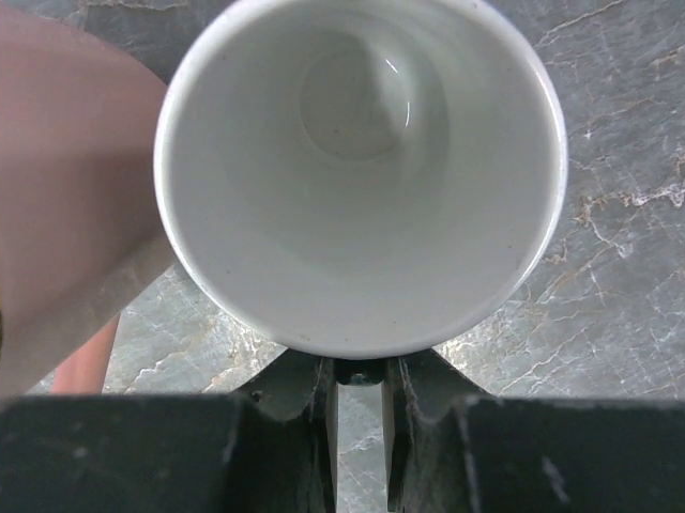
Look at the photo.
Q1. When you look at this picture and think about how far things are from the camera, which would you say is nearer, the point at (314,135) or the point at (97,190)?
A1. the point at (97,190)

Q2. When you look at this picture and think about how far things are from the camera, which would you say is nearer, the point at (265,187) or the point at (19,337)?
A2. the point at (19,337)

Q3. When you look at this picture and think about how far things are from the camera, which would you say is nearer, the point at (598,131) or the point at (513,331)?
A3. the point at (598,131)

